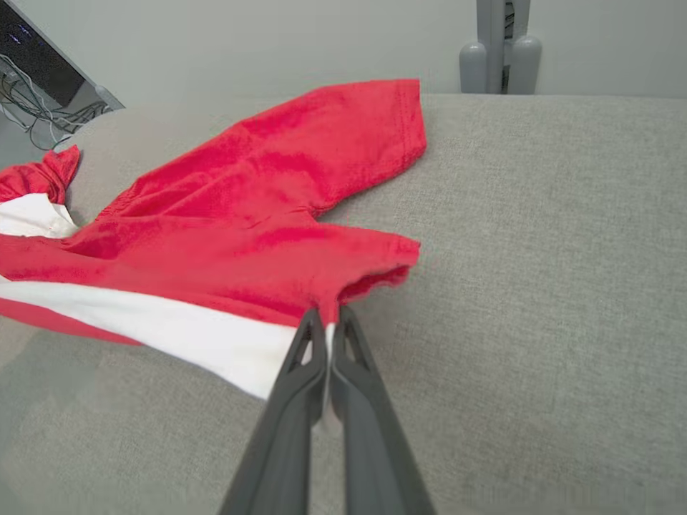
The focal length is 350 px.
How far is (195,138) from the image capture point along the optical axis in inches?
15.24

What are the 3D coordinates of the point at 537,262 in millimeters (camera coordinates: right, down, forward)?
(120, 3, 226)

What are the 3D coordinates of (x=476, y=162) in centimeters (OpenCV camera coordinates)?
(10.2, -7.3, 27.9)

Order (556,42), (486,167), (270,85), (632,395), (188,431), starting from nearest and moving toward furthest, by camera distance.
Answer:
(632,395) → (188,431) → (486,167) → (556,42) → (270,85)

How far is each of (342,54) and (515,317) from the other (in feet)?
1.797

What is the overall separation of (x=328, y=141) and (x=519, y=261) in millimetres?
170

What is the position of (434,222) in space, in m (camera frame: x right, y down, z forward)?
(0.064, -0.025, 0.257)

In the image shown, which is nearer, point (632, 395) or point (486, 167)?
point (632, 395)

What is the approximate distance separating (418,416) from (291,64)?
646 mm

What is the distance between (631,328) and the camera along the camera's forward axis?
0.652 feet

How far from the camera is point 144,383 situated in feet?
0.827

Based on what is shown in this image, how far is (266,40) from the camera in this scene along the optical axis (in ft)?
2.022

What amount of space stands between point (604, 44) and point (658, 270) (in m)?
0.410

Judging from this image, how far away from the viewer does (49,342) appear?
29.5 centimetres

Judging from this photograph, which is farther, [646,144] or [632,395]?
[646,144]

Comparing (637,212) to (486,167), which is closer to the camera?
(637,212)

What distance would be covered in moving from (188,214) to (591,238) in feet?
0.982

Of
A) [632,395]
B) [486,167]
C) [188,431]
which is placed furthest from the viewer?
[486,167]

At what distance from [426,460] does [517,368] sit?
7.1cm

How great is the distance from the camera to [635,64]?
470 millimetres

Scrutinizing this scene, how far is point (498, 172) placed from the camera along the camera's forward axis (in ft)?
0.885

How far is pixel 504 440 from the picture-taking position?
0.187 m

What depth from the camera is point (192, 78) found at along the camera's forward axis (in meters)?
0.769
